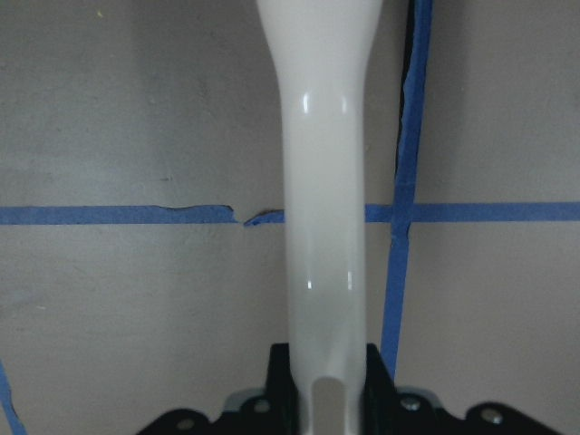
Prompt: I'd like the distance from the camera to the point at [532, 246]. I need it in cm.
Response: Around 21.2cm.

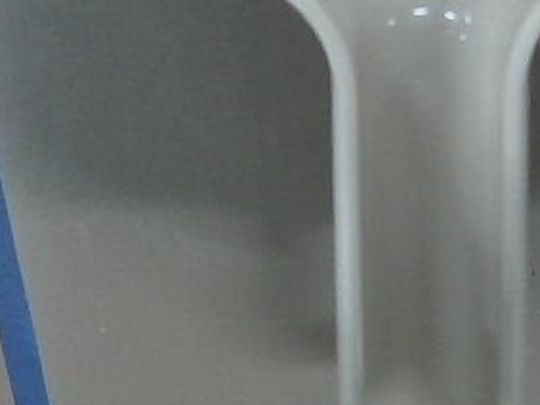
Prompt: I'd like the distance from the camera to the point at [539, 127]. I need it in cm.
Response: Around 20.5cm.

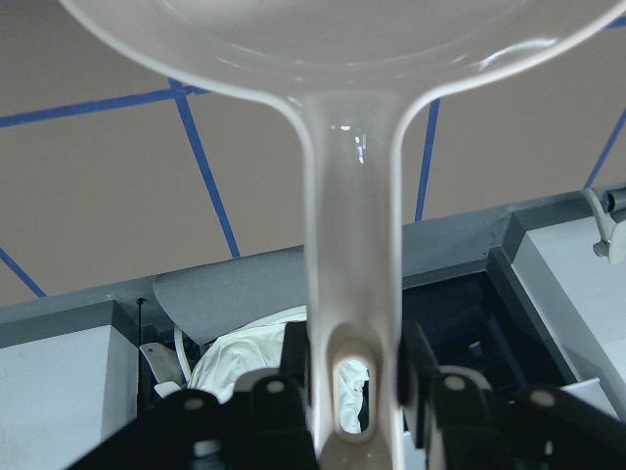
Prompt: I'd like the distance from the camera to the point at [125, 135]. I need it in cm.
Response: Around 41.4cm.

